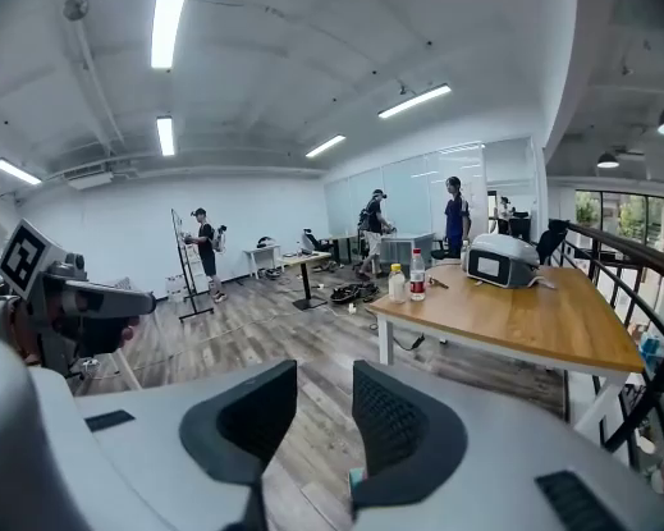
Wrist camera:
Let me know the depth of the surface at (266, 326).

2.31 m

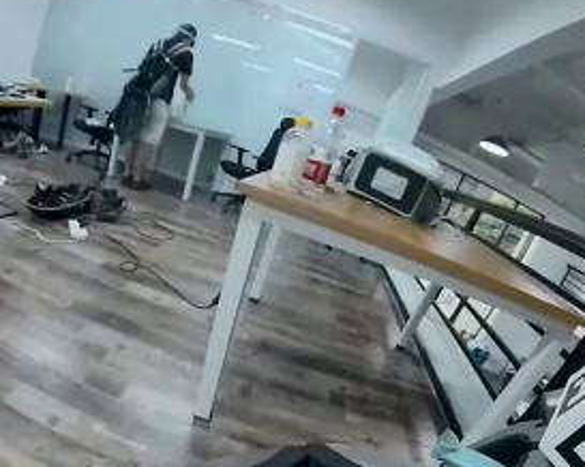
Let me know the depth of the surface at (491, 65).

2.41 m

